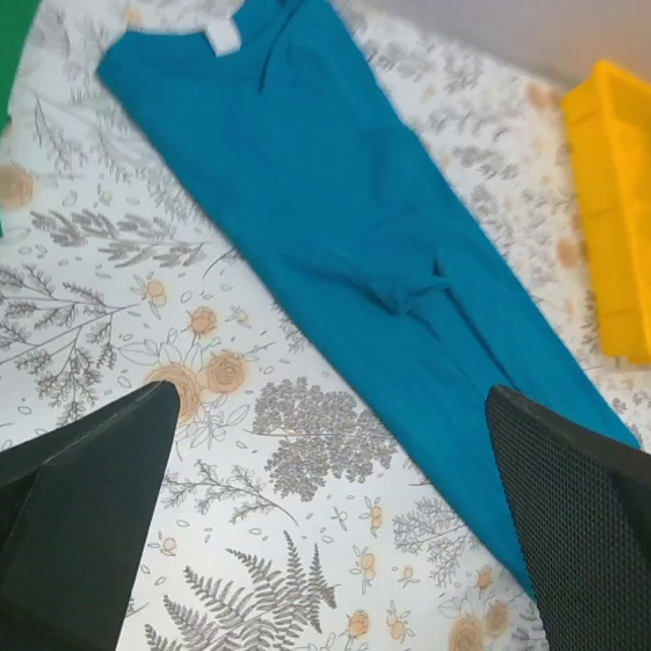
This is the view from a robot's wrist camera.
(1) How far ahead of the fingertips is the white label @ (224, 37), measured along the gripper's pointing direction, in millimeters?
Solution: 364
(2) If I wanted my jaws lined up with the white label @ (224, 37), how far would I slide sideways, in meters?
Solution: 0.087 left
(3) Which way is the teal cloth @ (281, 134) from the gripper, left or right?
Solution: left
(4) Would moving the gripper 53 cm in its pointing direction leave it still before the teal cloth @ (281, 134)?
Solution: No
